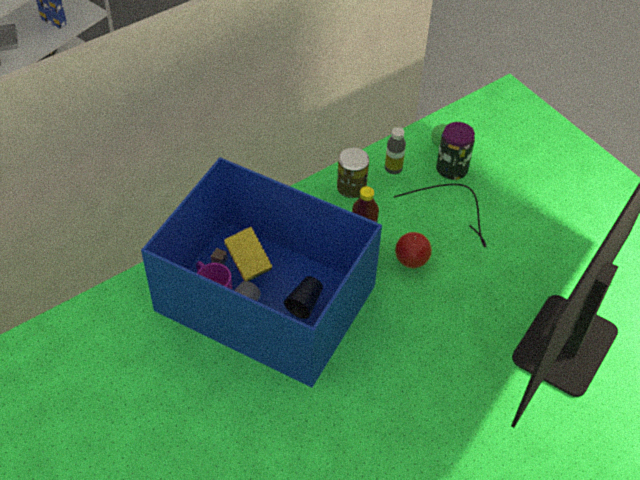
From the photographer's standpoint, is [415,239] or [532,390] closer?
[532,390]

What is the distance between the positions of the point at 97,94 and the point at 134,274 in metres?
0.445

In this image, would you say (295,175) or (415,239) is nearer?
(415,239)

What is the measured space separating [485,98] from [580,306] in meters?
0.881

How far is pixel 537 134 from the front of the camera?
7.828ft

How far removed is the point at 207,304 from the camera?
1.865 m

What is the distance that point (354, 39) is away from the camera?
2597 millimetres

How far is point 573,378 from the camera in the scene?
191.8cm

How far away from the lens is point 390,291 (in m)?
2.060

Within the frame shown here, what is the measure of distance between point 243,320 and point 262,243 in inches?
13.18

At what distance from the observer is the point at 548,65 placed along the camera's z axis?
3.735m

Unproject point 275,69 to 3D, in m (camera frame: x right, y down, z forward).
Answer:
(-0.122, -0.466, 2.478)

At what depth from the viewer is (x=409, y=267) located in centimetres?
207.7

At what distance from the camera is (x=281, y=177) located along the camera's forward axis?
2.831 metres

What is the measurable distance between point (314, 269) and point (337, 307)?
0.278 meters

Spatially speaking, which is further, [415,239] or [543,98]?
[543,98]

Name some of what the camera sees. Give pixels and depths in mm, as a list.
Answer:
- cup [304, 297]: 1963 mm
- bottle [395, 151]: 2221 mm

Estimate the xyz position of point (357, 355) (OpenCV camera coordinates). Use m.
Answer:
(0.081, 0.249, 1.953)
